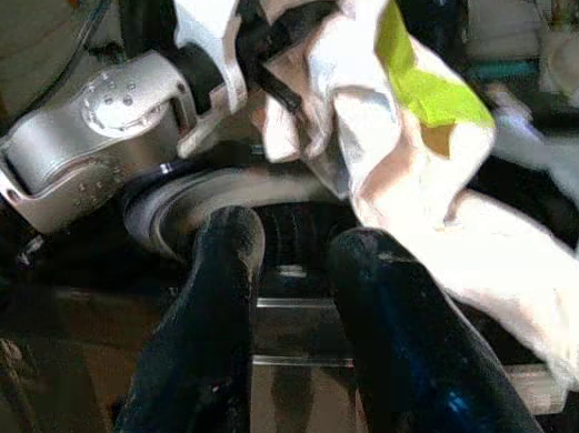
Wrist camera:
For the spot at pixel (230, 282) and the spot at pixel (6, 213), which is farther from the camera?
(a) the spot at pixel (230, 282)
(b) the spot at pixel (6, 213)
Answer:
b
Give me the range from the camera to the spot at pixel (383, 133).
(a) 11.6 inches
(b) 21.5 inches
(c) 6.2 inches
Answer:
a
If you stretched a string from the spot at pixel (230, 282) straight to the spot at pixel (6, 213), how long would it be?
(a) 5.3 inches
(b) 8.5 inches
Answer:
b
I want to know how far the spot at pixel (307, 102) is from the camera.
(a) 12.3 inches
(b) 5.9 inches
(c) 25.6 inches
(d) 2.9 inches
Answer:
a
Say the depth of the spot at pixel (469, 237).
(a) 12.5 inches
(b) 21.7 inches
Answer:
a
Which one is closer to the lens, the spot at pixel (256, 224) or the spot at pixel (61, 229), in this image?
(a) the spot at pixel (61, 229)
(b) the spot at pixel (256, 224)
Answer:
b
So how far is the spot at pixel (307, 102) from the spot at pixel (383, 133)?
(a) 2.3 inches
(b) 4.7 inches
Answer:
a
